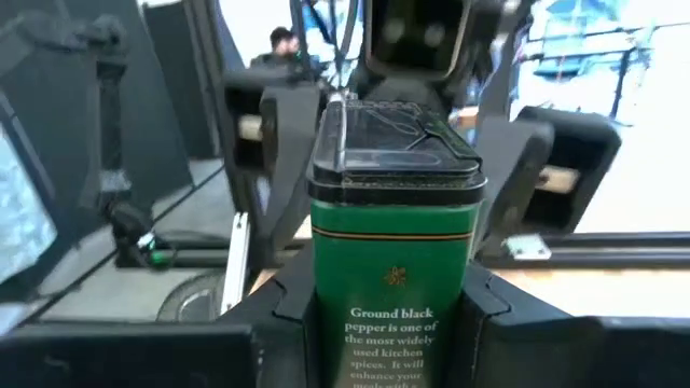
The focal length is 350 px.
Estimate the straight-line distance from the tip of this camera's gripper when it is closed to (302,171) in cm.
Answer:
4.8

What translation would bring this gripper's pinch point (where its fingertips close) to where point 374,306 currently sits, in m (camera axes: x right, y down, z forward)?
(-0.005, 0.003, -0.043)

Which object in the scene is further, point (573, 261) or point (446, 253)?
point (573, 261)

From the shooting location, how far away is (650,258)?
484mm

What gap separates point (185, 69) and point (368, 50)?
347.0 cm

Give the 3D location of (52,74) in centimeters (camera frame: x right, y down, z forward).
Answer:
(-190.5, -76.5, 227.1)

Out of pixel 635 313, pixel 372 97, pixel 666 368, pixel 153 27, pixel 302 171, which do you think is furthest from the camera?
pixel 153 27

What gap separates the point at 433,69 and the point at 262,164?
0.105 metres

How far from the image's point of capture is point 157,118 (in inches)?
117.97

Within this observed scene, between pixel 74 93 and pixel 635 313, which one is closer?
pixel 635 313

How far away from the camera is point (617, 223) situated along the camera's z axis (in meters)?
0.576

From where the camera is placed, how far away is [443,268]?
0.063m

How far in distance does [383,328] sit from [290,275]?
2.2cm

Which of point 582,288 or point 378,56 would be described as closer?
point 378,56

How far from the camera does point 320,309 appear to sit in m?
0.069

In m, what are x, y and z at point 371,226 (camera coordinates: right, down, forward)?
(0.005, 0.006, 0.061)

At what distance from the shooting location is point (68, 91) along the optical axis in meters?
2.375

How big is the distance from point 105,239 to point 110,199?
8.304 ft

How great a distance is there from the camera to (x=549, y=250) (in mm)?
522

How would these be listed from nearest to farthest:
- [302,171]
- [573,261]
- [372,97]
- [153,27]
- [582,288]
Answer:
1. [302,171]
2. [372,97]
3. [582,288]
4. [573,261]
5. [153,27]

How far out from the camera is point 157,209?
9.886ft

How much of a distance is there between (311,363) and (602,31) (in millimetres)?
4595

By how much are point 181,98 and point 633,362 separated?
3603 millimetres

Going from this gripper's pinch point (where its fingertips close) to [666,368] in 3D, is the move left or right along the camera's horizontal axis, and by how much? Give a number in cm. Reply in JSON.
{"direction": "right", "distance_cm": 2.4}

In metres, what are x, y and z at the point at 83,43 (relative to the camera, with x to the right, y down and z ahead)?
(-0.387, -0.221, 0.516)

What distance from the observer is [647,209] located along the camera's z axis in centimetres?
61.2

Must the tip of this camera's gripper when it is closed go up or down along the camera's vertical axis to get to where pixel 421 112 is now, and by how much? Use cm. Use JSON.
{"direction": "up", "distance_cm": 3.8}
